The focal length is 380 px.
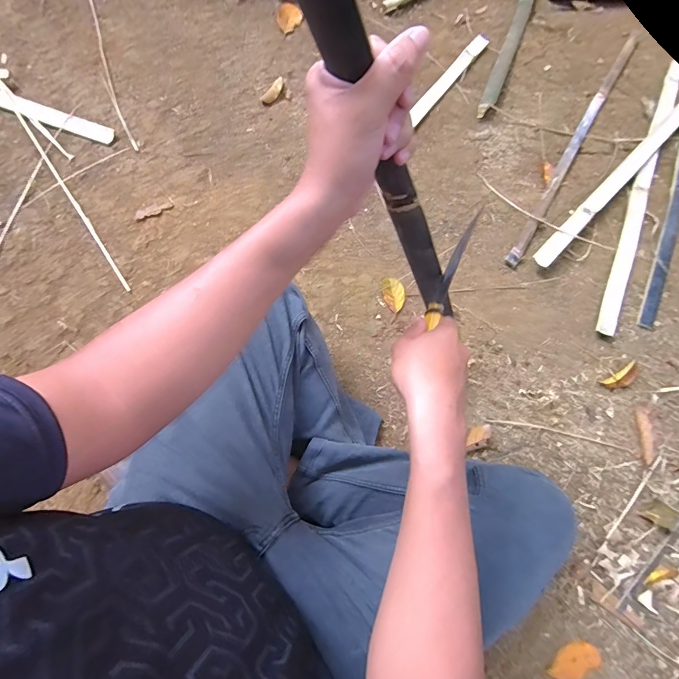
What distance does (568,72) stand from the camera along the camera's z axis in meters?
1.026

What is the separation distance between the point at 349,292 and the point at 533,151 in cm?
62.1

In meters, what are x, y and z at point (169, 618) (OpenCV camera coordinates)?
(-0.111, 0.183, 0.247)

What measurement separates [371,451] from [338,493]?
0.080 metres

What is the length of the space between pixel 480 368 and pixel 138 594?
2.241ft

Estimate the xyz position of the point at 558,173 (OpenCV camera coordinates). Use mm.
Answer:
(531, -403, 912)

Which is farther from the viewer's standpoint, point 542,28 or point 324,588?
point 542,28

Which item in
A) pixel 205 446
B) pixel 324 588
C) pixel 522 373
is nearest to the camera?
pixel 324 588

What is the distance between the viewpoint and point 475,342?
0.790 m

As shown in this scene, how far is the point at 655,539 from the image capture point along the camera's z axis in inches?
25.92

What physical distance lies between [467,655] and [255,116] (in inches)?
44.30

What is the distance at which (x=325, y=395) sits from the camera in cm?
60.2

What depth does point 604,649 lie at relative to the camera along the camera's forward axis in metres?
0.629

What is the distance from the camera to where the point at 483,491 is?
0.475 m

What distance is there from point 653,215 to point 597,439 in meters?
0.571

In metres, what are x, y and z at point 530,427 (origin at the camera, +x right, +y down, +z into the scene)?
(0.372, 0.171, 0.732)

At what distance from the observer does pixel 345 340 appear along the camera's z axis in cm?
78.8

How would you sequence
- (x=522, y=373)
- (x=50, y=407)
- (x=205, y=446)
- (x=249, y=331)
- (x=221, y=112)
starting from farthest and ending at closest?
1. (x=221, y=112)
2. (x=522, y=373)
3. (x=205, y=446)
4. (x=249, y=331)
5. (x=50, y=407)

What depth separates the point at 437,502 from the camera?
0.291 metres

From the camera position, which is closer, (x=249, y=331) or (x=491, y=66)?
(x=249, y=331)

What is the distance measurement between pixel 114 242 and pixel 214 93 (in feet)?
1.613

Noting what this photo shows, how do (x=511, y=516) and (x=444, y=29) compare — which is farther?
(x=444, y=29)

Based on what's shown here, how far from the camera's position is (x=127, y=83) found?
3.307 feet
